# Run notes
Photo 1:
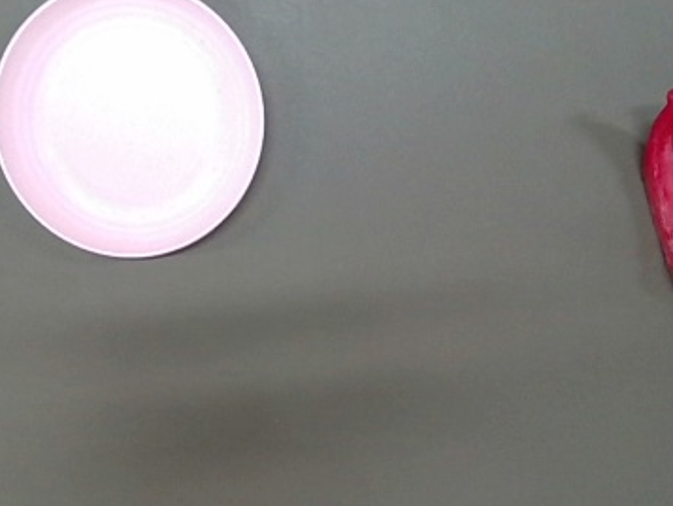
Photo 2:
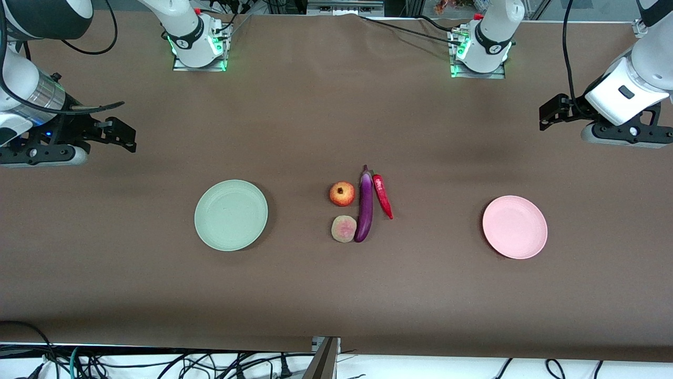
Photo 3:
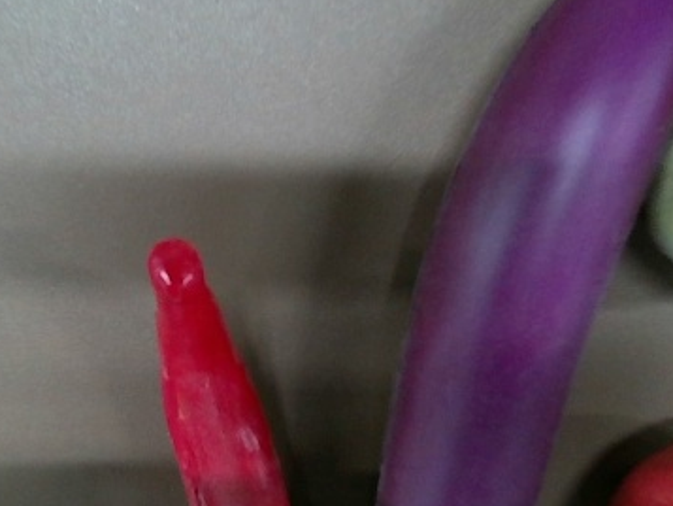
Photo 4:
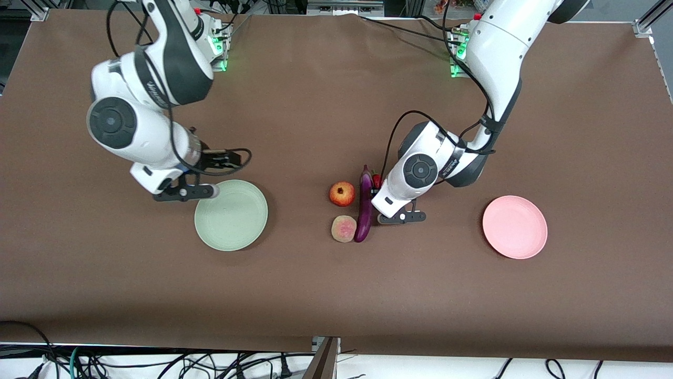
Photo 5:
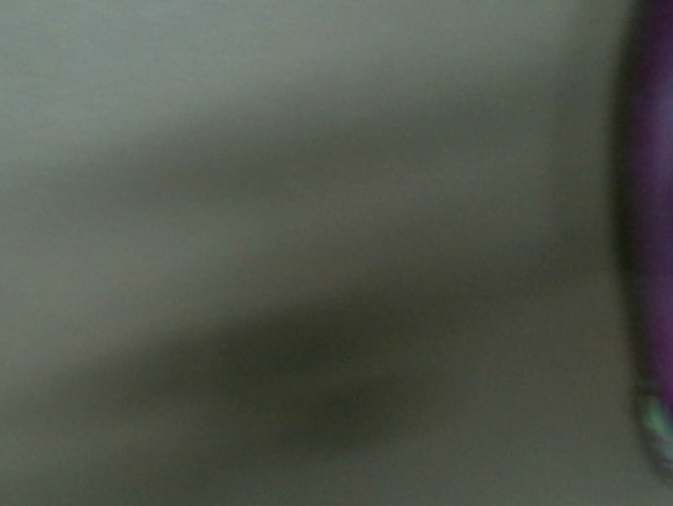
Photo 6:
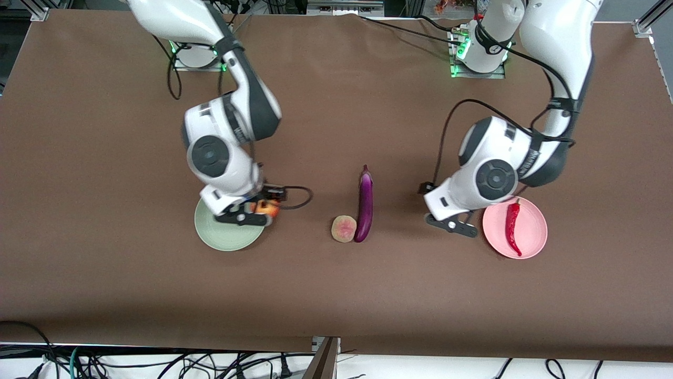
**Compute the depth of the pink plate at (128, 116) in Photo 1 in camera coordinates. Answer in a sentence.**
The pink plate at (128, 116) in Photo 1 is at a depth of 53.3cm.

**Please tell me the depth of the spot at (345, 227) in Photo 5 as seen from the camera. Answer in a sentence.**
The spot at (345, 227) in Photo 5 appears at a camera distance of 28.3cm.

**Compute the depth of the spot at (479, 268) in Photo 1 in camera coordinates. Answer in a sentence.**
The camera sees the spot at (479, 268) in Photo 1 at a depth of 58.4cm.

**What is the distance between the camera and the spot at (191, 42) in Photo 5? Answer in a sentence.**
Looking through the camera, the spot at (191, 42) in Photo 5 is about 25.7cm away.

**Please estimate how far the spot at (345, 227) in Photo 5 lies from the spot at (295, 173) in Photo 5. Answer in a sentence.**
As the crow flies, the spot at (345, 227) in Photo 5 to the spot at (295, 173) in Photo 5 is 2.9cm.

